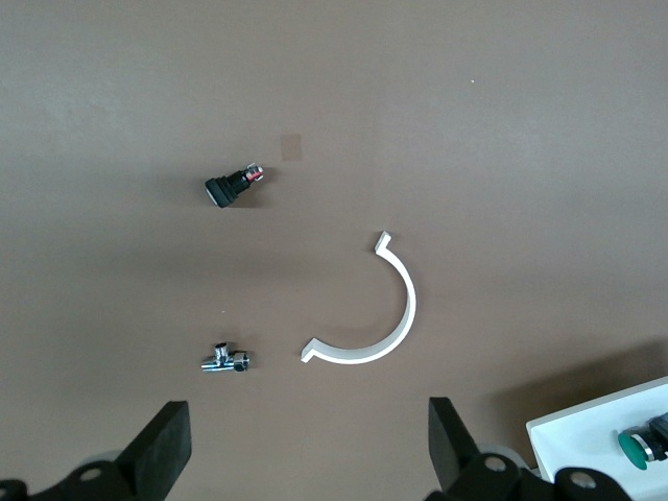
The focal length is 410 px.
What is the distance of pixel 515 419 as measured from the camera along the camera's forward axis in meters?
0.55

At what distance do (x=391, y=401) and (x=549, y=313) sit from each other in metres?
0.23

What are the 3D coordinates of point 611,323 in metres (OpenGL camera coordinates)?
(0.351, -0.087, -0.514)

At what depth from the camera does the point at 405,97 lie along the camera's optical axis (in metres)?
0.45

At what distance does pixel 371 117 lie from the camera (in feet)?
1.49

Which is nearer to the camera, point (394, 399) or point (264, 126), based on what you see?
point (264, 126)

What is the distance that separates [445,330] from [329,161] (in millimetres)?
258

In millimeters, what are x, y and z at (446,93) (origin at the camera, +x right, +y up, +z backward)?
(121, 180, -447)

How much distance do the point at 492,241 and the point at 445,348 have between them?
15.0cm

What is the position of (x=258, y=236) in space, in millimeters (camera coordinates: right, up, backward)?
(-96, 23, -492)

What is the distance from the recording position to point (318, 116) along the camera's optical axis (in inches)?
17.93

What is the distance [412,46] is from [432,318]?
320mm

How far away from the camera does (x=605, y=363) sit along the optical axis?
0.53m

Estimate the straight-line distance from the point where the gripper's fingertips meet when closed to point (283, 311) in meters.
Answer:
0.36

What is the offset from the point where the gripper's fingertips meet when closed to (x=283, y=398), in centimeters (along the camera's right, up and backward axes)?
(-6.3, -13.2, -38.5)

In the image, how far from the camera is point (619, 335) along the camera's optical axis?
51.8 cm

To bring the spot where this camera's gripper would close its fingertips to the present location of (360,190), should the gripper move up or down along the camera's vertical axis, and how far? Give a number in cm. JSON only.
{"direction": "up", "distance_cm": 13.8}

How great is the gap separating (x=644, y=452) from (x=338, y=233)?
467 mm

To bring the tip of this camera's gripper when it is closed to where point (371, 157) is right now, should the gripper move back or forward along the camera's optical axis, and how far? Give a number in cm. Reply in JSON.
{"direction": "forward", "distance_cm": 30.2}

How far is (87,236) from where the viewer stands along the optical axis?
0.49 m

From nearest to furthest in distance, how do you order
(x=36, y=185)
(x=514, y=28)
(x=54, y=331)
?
(x=514, y=28), (x=36, y=185), (x=54, y=331)

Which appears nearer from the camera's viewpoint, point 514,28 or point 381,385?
point 514,28

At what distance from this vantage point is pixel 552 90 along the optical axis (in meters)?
0.44

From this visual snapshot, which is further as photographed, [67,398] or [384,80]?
[67,398]

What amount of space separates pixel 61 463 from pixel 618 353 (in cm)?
78.9

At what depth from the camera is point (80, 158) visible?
1.546 ft

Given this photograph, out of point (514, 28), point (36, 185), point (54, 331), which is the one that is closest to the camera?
point (514, 28)
